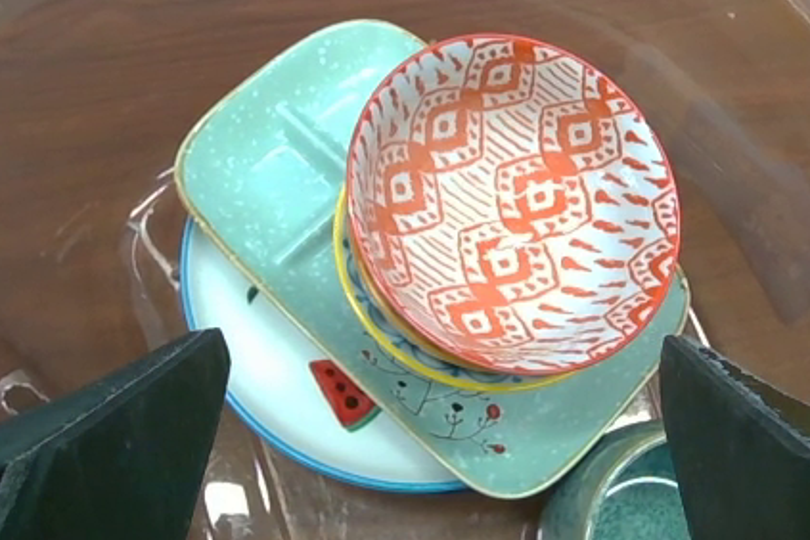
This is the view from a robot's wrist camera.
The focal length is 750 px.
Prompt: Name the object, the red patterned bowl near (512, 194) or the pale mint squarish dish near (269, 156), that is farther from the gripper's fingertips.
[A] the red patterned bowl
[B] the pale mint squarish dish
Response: [B] the pale mint squarish dish

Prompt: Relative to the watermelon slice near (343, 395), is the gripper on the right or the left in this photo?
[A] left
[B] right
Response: [B] right

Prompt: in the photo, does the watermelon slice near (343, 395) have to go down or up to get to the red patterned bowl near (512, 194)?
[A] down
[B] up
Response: [B] up

